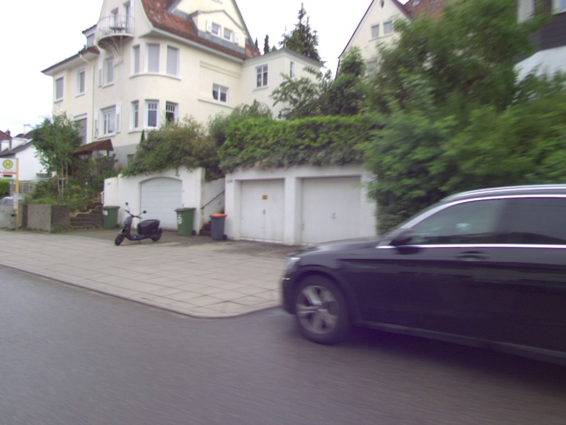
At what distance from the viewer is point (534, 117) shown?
7.61 metres

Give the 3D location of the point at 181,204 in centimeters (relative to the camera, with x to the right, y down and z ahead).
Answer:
(-420, -35, 1821)

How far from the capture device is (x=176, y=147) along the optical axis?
18.1 metres

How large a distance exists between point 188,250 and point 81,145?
16.0 m

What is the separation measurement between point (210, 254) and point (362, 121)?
18.2ft

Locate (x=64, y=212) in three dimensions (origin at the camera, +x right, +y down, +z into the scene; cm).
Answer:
(-988, 1, 1993)

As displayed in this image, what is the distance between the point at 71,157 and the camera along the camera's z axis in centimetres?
2417

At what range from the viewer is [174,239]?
15.6 m

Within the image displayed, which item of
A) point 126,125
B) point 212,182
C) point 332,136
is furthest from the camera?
point 126,125

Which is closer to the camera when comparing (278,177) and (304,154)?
(304,154)

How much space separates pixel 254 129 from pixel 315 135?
2825 mm

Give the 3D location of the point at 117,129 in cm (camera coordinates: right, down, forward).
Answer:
(-976, -475, 2578)

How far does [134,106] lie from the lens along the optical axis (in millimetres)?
25206

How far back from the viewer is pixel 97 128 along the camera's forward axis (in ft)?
90.2

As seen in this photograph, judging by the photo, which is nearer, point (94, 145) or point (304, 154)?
point (304, 154)

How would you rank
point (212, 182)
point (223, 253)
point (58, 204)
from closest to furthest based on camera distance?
1. point (223, 253)
2. point (212, 182)
3. point (58, 204)

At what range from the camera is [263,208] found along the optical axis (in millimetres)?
15460

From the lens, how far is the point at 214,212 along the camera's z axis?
17.8m

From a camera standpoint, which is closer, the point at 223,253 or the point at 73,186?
the point at 223,253

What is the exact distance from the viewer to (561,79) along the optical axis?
27.2 ft

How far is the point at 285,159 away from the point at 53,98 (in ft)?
82.5

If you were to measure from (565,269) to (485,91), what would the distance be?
26.0 ft

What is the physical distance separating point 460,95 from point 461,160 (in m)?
2.10
